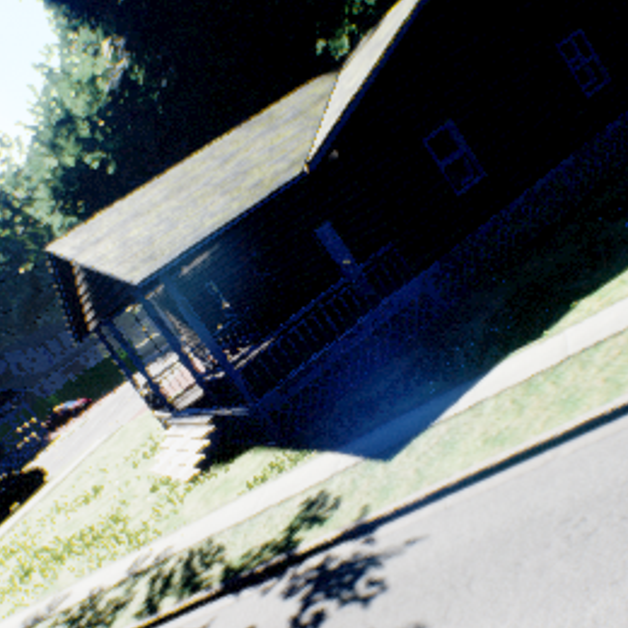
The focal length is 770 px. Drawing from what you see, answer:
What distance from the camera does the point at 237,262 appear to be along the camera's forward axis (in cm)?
2559

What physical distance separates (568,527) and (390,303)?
10.3 meters

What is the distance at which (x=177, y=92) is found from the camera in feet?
102

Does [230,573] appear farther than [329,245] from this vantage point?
No

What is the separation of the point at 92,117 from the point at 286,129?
14.1m

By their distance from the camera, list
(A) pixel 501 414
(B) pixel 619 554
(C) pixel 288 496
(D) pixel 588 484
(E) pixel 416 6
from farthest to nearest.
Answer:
1. (E) pixel 416 6
2. (C) pixel 288 496
3. (A) pixel 501 414
4. (D) pixel 588 484
5. (B) pixel 619 554

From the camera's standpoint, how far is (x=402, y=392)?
1443 cm

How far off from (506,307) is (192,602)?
8.14 metres

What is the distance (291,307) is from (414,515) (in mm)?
15302

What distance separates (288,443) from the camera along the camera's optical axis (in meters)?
16.1

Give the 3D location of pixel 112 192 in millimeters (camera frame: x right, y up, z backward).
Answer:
(-9752, 5754, -36694)

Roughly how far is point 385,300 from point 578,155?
22.8ft

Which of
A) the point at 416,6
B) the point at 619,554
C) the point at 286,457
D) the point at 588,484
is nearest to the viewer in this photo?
the point at 619,554

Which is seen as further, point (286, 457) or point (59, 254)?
point (59, 254)

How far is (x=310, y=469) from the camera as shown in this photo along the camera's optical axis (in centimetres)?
1324

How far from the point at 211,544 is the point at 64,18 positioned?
28854 mm

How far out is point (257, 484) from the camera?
14.5 metres

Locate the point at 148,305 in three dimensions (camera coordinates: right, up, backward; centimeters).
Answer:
(-390, 16, -1781)

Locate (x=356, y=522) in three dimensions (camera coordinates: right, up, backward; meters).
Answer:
(0.52, -2.75, -10.04)

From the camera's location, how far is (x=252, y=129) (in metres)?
21.2

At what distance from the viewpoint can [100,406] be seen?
58915 mm

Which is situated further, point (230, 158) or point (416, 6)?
point (230, 158)

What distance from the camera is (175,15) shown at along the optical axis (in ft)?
103
